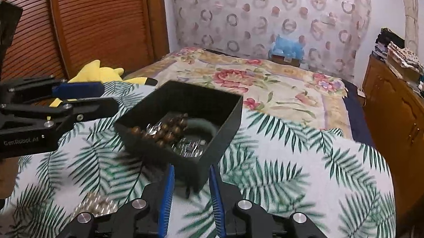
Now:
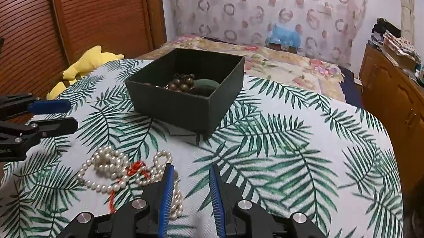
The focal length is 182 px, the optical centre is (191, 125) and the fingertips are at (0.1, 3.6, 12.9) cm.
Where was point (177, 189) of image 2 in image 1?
out of view
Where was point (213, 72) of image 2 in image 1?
[209, 109]
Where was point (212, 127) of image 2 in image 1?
[202, 180]
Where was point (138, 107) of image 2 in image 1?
[129, 149]
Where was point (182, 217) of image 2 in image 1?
out of view
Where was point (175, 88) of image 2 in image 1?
[167, 130]
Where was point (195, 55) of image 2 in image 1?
[190, 90]
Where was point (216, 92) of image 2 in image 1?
[209, 147]
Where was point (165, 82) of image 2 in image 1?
[158, 120]
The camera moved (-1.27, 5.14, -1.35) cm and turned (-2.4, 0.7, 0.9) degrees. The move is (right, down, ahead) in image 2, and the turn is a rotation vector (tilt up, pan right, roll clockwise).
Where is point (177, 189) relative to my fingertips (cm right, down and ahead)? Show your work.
Same point in image 1: out of view, so can't triangulate
Depth ≈ 16.5 cm
Right of the camera ≈ -1.4 cm
Down from the camera ≈ 6.2 cm
From the fingertips = (right, down, depth) - fingertips = (-1.4, 6.2, 16.5) - (0.1, 3.6, 12.9) = (-1.5, 2.6, 3.6) cm
Would the fingertips close on that exact spot? no
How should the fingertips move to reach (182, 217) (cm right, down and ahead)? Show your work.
Same point in image 1: out of view, so can't triangulate
Depth ≈ 14.8 cm
Right of the camera ≈ -0.8 cm
Down from the camera ≈ 8.2 cm
From the fingertips = (right, down, depth) - fingertips = (-0.8, 8.2, 14.8) - (0.1, 3.6, 12.9) = (-0.9, 4.6, 1.9) cm
Would the fingertips close on that exact spot? no
